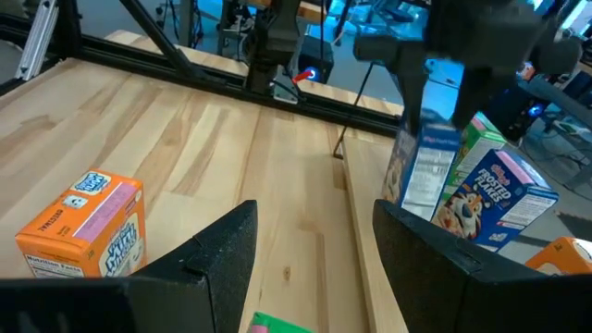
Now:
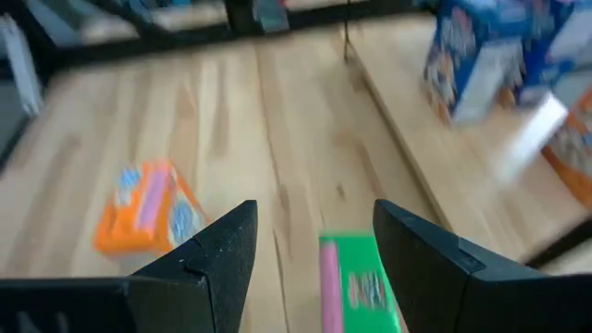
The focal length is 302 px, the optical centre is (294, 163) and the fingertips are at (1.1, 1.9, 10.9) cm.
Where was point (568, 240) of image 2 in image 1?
out of view
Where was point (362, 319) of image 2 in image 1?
out of view
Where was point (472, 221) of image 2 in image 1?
out of view
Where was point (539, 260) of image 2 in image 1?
out of view
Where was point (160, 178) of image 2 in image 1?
[123, 193]
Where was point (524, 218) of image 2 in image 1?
out of view
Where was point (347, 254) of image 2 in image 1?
out of view
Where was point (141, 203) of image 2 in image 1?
[92, 210]
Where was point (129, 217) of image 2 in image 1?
[72, 221]
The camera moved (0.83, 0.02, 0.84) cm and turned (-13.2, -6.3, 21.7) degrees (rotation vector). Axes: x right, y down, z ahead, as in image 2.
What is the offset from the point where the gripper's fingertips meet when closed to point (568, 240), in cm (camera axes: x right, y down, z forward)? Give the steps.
In image 1: out of view, so can't triangulate
Depth by eye ≈ 14.6 cm
Right of the camera ≈ 13.5 cm
Down from the camera ≈ 3.8 cm
From the fingertips = (right, down, depth) - fingertips = (13.5, 3.8, 14.6) - (1.1, 1.9, 10.9) = (12.4, 1.9, 3.7) cm
Between the fingers? no
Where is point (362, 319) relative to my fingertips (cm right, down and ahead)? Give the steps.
In image 1: out of view, so can't triangulate
Depth by eye ≈ 15.6 cm
Right of the camera = (x - centre x) × depth / focal length = (362 - 294) × 15.6 / 302 = 3.5 cm
Down from the camera = (y - centre y) × depth / focal length = (319 - 163) × 15.6 / 302 = 8.1 cm
From the fingertips = (right, down, depth) - fingertips = (3.5, 8.1, 15.6) - (1.1, 1.9, 10.9) = (2.4, 6.2, 4.7) cm
Between the fingers? no
